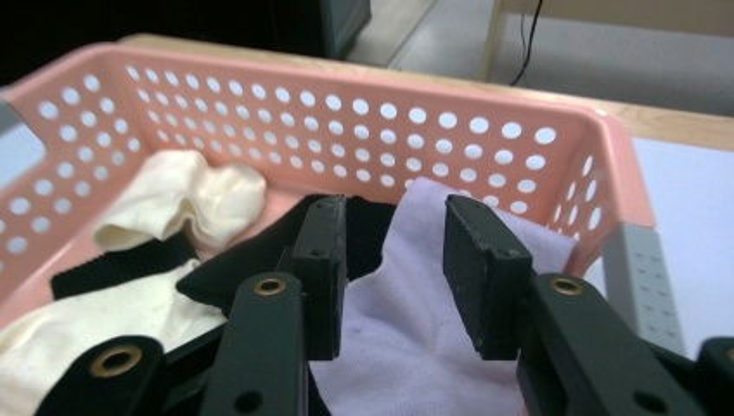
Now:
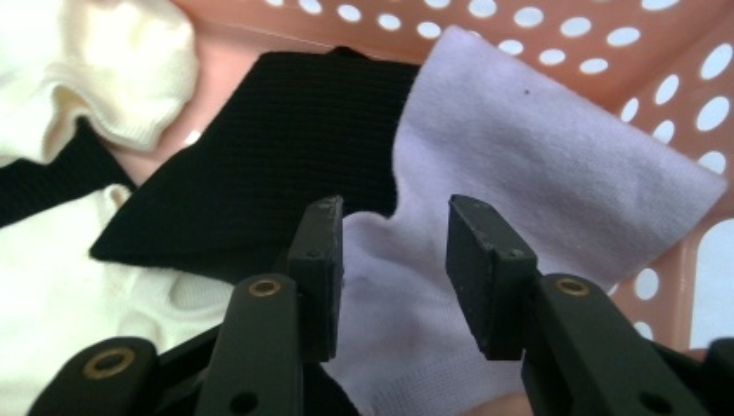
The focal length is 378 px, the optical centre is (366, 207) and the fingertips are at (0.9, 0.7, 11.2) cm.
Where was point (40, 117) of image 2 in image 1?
[168, 213]
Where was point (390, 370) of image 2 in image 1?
[373, 402]
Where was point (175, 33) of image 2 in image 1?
[255, 184]
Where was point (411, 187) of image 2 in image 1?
[393, 264]
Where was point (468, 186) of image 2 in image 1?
[433, 269]
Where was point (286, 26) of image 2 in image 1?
[323, 184]
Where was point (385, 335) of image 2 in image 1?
[370, 368]
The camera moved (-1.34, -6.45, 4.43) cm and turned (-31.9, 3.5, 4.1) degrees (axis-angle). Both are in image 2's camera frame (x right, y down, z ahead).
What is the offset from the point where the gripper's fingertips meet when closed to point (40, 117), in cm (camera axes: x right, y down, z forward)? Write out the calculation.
Match in image 1: (168, 213)
Lens distortion: small
Corrected for the turn = (168, 213) rotated by (31.9, -3.5, -4.1) degrees = (95, -5)
Parallax in y = -5 − 117 = -122 px
Pixels from centre = -5 − 207 = -212 px
Depth = (focal length × move down − pixels from centre × move ahead) ÷ parallax = (378 × (-6.45) − (-212) × 4.43) ÷ (-122) = (-2438.1 − (-939.16)) ÷ (-122) = -1498.94 ÷ (-122) = 12.3 cm
Right of the camera = (x − centre x) × depth ÷ focal length = (40 − 366) × 12.3 ÷ 378 = -10.6 cm
Down from the camera = (y − centre y) × depth ÷ focal length = (117 − 207) × 12.3 ÷ 378 = -2.9 cm
From the fingertips = (right, down, depth) − fingertips = (-10.6, -2.9, 12.3) − (0.9, 0.7, 11.2) = (-11.5, -3.6, 1.1) cm
Between the fingers? no
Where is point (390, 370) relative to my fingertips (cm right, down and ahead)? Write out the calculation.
Match in image 1: (373, 402)
Lens distortion: small
Corrected for the turn = (373, 402) rotated by (31.9, -3.5, -4.1) degrees = (355, 177)
Parallax in y = 177 − 370 = -193 px
Pixels from centre = 177 − 207 = -30 px
Depth = (focal length × move down − pixels from centre × move ahead) ÷ parallax = (378 × (-6.45) − (-30) × 4.43) ÷ (-193) = (-2438.1 − (-132.9)) ÷ (-193) = -2305.2 ÷ (-193) = 11.9 cm
Right of the camera = (x − centre x) × depth ÷ focal length = (390 − 366) × 11.9 ÷ 378 = 0.8 cm
Down from the camera = (y − centre y) × depth ÷ focal length = (370 − 207) × 11.9 ÷ 378 = 5.1 cm
From the fingertips = (right, down, depth) − fingertips = (0.8, 5.1, 11.9) − (0.9, 0.7, 11.2) = (-0.1, 4.4, 0.7) cm
Between the fingers? no
